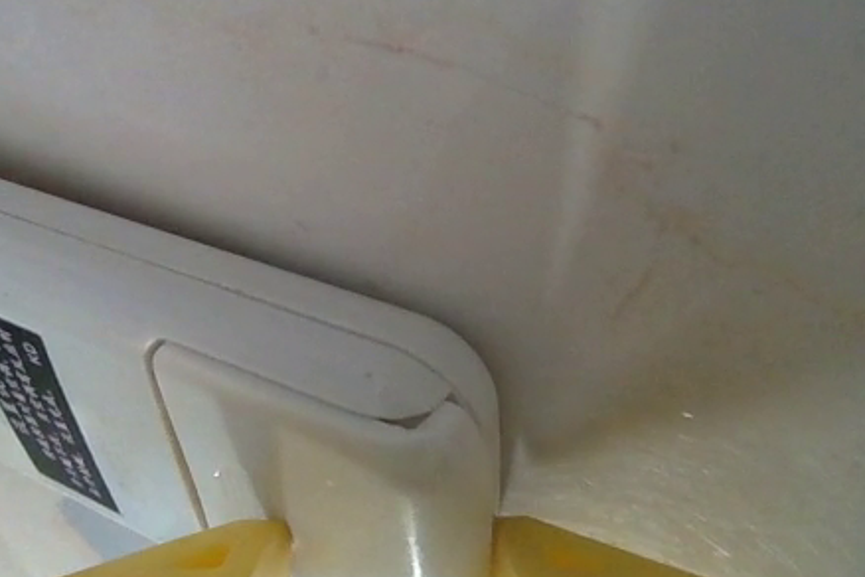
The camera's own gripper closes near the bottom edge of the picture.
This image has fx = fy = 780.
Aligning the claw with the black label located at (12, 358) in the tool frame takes 0.047 m to the left and 0.020 m up.
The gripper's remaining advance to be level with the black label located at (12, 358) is 0.012 m.
